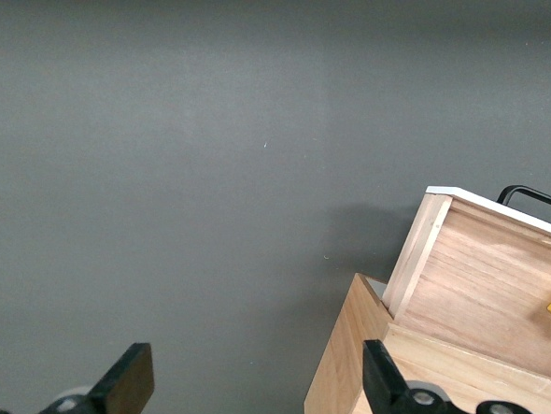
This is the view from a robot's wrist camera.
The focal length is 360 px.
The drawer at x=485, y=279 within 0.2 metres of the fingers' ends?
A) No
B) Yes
A)
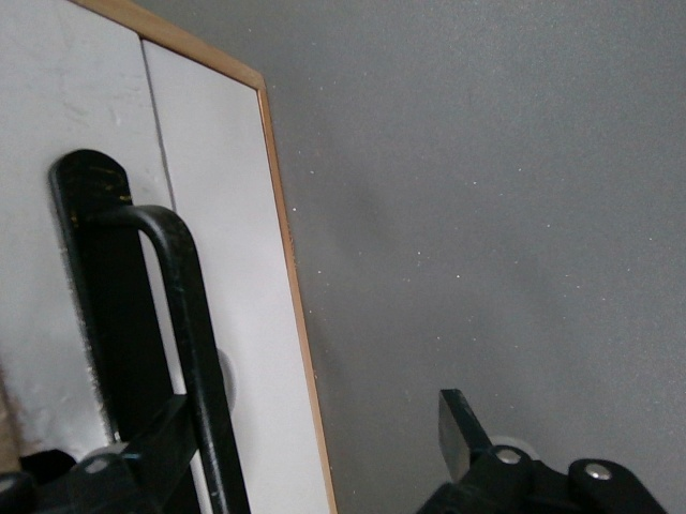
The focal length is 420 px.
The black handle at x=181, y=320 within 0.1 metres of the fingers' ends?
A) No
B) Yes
B)
